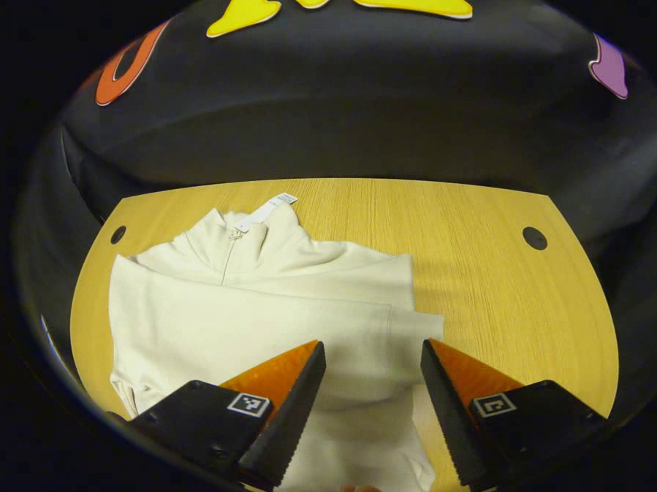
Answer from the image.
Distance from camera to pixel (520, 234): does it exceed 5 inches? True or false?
true

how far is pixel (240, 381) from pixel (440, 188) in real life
17.6 inches

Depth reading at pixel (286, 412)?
2.8 inches

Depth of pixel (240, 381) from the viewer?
3.6 inches

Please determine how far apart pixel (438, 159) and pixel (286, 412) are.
16.7 inches

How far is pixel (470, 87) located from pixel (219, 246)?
18.3 inches

